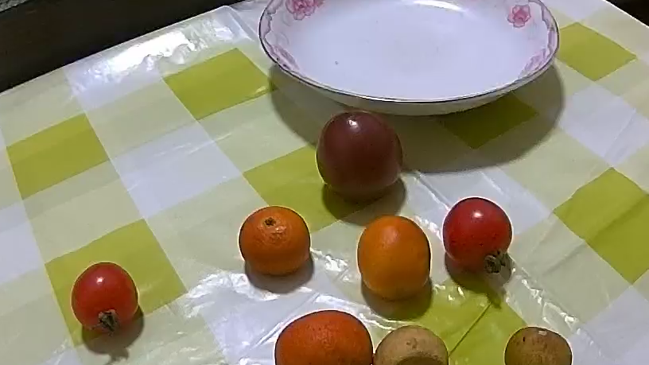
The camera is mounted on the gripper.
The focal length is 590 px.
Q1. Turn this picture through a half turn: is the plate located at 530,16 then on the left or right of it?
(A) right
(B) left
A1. B

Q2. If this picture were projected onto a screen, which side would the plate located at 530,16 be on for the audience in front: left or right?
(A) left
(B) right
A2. B

